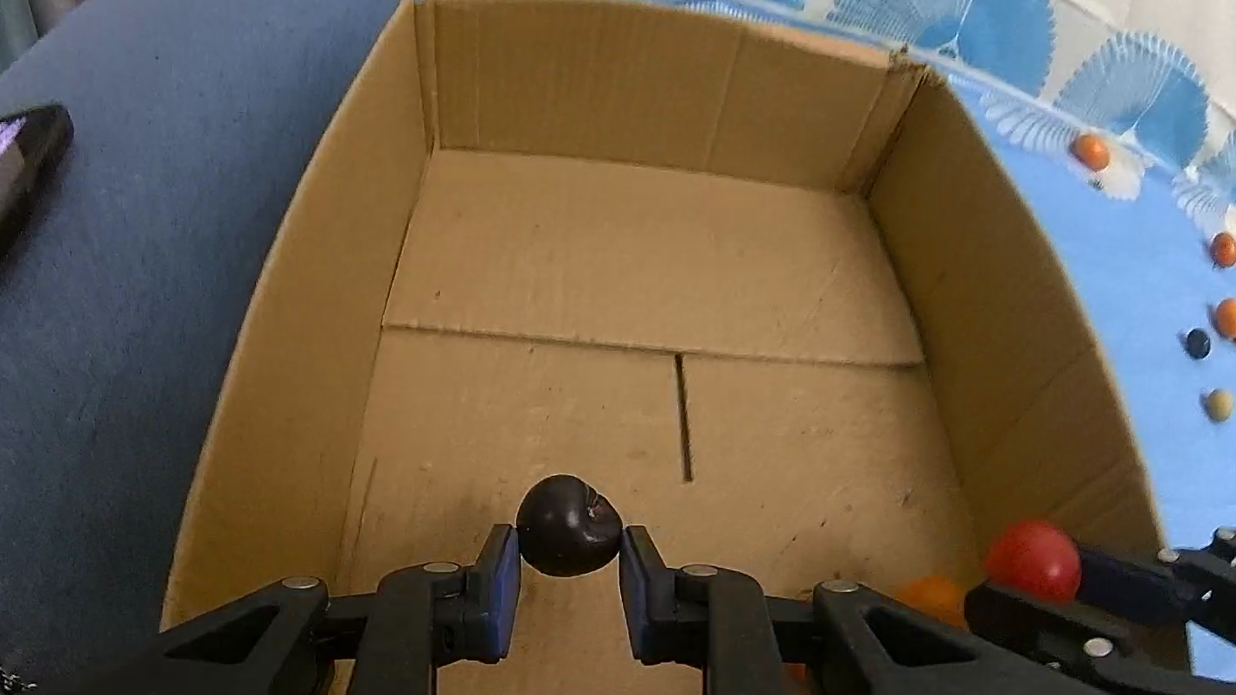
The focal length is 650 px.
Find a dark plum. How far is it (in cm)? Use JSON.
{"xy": [566, 536], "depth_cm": 14.9}
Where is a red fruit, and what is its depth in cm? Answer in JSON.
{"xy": [1033, 557], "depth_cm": 14.2}
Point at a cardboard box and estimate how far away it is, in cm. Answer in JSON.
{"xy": [661, 290], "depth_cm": 31.0}
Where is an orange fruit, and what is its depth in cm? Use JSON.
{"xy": [932, 595], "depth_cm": 20.2}
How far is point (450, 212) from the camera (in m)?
0.32
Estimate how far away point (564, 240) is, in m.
0.32
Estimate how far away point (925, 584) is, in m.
0.21
